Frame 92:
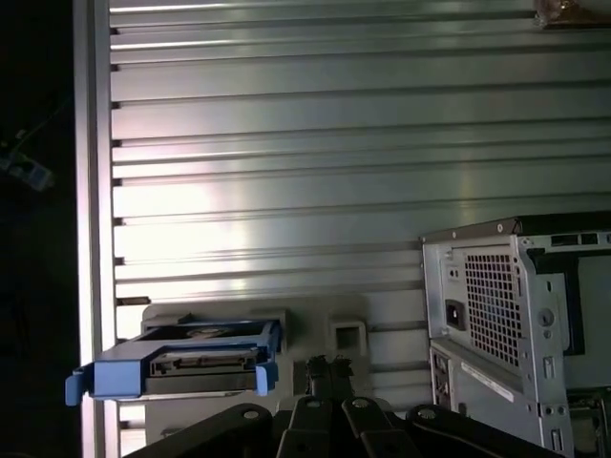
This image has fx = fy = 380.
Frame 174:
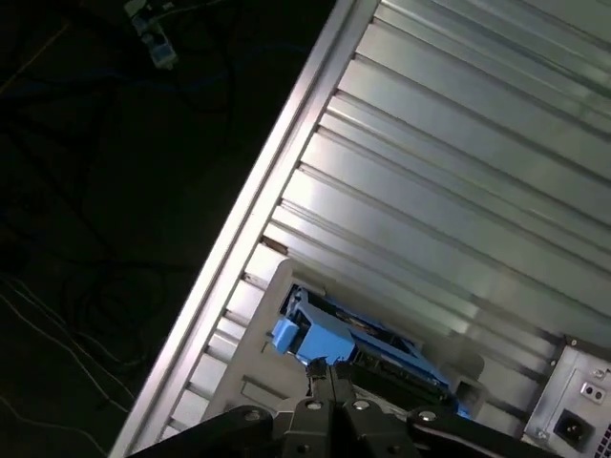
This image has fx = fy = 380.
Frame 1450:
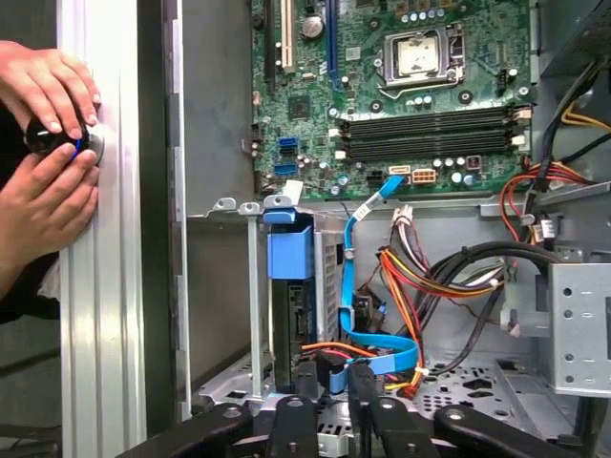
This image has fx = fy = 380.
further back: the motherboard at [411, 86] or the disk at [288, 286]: motherboard
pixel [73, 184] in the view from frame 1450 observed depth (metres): 0.422
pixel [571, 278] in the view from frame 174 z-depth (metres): 0.363
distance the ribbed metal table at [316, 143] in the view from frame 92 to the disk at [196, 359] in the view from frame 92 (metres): 0.245
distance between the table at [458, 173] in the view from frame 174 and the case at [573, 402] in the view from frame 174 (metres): 0.230
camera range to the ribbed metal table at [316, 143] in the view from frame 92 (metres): 0.384
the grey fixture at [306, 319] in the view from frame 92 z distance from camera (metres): 0.366
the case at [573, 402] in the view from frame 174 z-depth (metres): 0.332
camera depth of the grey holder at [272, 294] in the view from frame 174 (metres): 0.355
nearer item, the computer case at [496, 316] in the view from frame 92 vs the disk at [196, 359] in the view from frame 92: disk
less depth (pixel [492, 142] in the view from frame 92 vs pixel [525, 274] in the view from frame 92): pixel [525, 274] in the view from frame 92
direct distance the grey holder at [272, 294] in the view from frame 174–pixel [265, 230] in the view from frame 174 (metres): 0.062
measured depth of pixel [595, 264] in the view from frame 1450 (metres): 0.171
